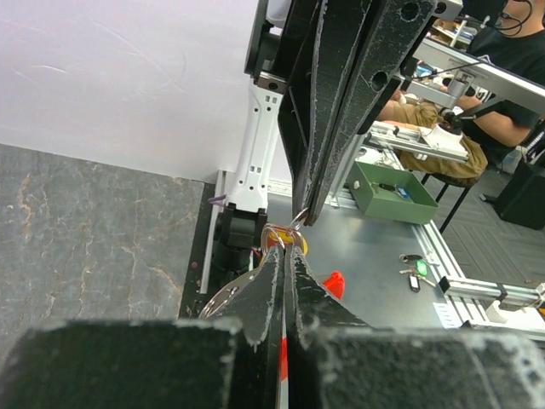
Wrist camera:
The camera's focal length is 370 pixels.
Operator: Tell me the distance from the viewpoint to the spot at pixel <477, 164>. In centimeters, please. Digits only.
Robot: 145.6
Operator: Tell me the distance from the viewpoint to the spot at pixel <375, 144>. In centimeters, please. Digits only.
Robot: 133.0
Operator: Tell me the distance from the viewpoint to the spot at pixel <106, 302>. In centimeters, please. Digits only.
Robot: 56.3
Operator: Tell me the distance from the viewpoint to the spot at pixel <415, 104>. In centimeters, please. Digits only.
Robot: 149.7
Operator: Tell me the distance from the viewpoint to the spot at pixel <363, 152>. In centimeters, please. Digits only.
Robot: 120.7
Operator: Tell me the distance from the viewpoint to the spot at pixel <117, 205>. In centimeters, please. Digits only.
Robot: 73.5
